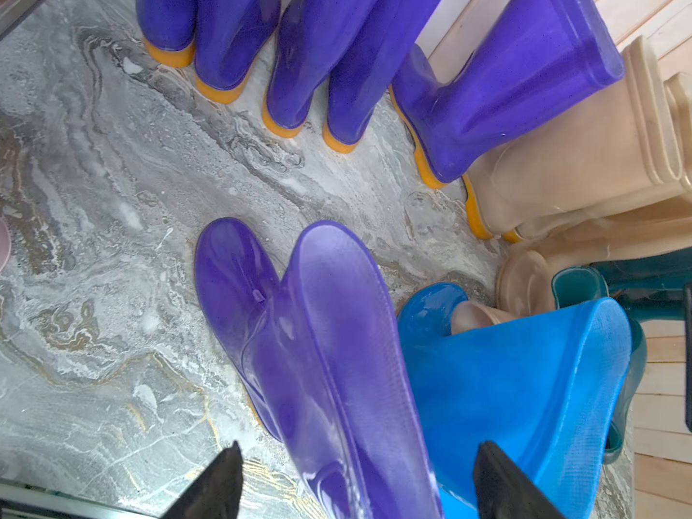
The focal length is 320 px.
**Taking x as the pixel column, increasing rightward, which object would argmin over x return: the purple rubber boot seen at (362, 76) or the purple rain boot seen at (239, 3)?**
the purple rain boot

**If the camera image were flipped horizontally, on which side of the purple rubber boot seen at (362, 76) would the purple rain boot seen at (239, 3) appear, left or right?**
right

